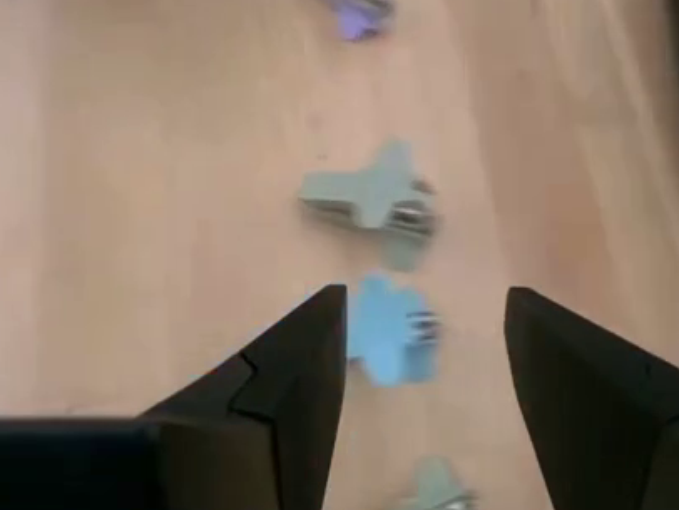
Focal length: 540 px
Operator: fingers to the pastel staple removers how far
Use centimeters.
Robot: 7.4 cm.
